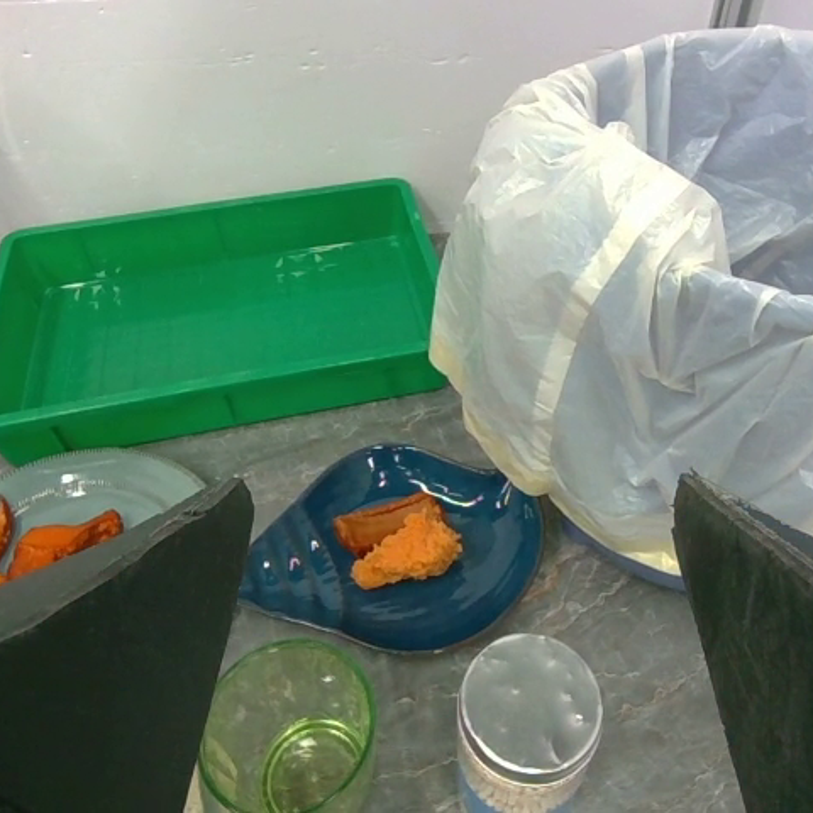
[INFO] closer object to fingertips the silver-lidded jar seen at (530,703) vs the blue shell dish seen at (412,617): the silver-lidded jar
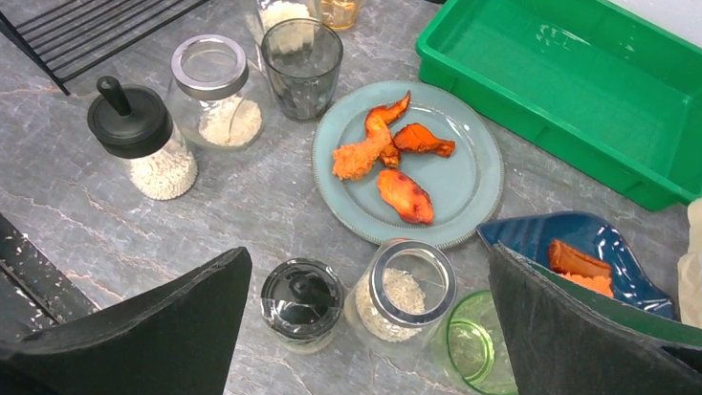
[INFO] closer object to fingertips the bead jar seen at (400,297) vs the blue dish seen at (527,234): the bead jar
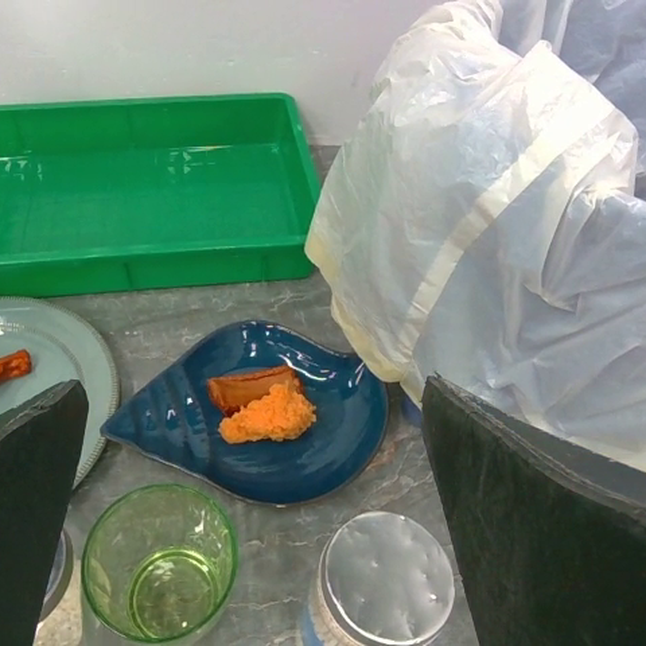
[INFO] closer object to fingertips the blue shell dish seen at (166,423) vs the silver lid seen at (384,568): the silver lid
